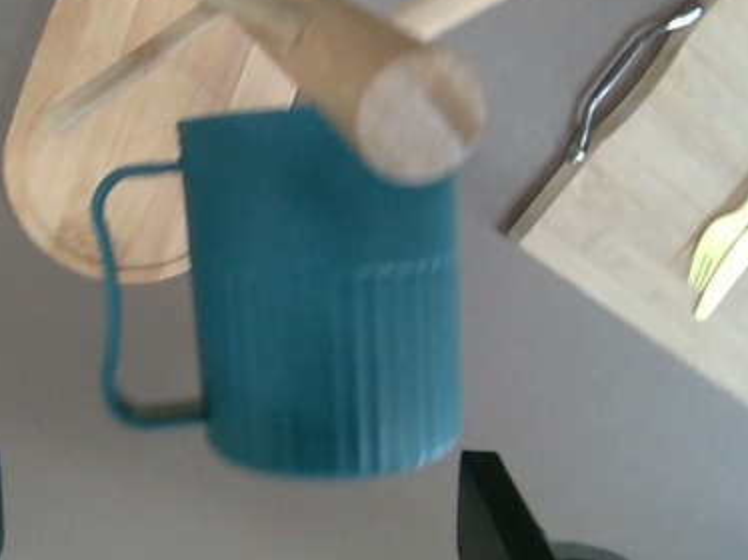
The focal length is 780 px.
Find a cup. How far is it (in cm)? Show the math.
Position in the image: (323, 263)
Edges: (272, 113), (280, 473)
Size in pixels = sqrt((280 - 272)^2 + (473 - 113)^2) = 360 px
Real size ≈ 8.9 cm
Distance from the camera = focal length * real size / size in pixels = 780 * 8.9 / 360 = 19.3 cm
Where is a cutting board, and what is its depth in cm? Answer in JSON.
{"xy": [617, 223], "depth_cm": 49.5}
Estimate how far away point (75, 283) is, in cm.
45.0
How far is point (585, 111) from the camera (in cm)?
47.3
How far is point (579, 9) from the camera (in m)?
0.452
